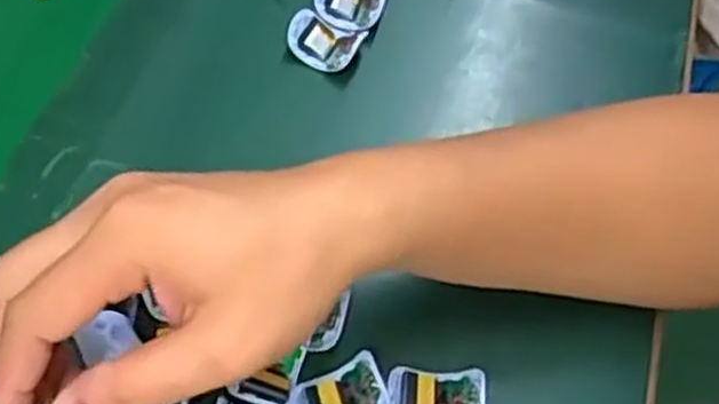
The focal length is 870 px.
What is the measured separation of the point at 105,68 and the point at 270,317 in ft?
0.76

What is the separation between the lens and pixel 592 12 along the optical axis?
1.744 feet

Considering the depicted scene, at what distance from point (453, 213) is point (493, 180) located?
0.02m

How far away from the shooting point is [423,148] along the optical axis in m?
0.35

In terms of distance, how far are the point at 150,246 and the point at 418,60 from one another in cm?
26.0

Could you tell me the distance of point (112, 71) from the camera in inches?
18.51

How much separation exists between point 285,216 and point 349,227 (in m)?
0.02

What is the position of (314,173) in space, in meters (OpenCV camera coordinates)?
(-0.017, -0.011, 0.333)

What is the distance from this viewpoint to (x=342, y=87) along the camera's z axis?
496mm

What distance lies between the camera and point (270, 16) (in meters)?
0.51

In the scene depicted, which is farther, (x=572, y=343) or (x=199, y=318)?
(x=572, y=343)

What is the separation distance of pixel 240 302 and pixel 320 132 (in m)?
0.21

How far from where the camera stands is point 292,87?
0.49 metres

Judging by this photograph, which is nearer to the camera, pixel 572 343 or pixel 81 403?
pixel 81 403

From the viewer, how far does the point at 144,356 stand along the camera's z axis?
0.30m

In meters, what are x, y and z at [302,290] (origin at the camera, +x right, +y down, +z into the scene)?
(-0.020, 0.030, 0.304)

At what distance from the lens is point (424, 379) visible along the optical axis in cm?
39.6

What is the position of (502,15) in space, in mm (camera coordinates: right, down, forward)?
(86, -113, 517)

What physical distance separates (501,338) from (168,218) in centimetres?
18.1

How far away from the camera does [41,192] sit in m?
0.44
